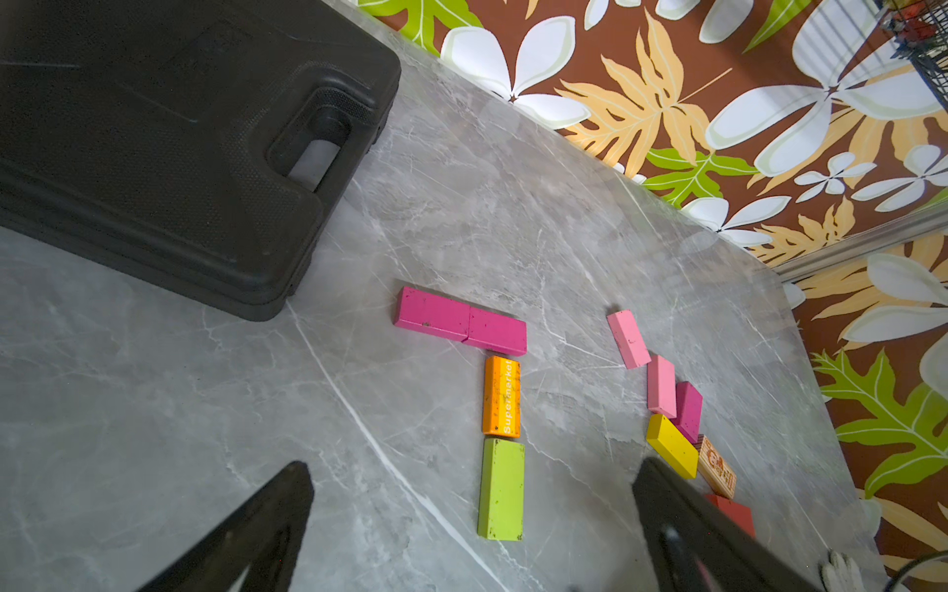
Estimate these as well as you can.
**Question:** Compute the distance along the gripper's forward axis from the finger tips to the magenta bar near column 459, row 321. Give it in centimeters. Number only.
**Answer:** 17.5

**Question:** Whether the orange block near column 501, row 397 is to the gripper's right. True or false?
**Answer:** true

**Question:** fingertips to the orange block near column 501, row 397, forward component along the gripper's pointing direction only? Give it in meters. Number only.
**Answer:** 0.144

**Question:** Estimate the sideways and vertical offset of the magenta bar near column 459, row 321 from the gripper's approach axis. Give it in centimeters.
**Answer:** 1.0 left, 5.8 down

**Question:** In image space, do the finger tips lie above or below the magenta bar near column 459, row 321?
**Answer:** below

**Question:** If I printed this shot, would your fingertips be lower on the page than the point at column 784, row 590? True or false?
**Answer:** false

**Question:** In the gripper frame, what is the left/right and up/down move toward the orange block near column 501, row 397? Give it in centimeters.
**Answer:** 2.5 right, 10.7 down

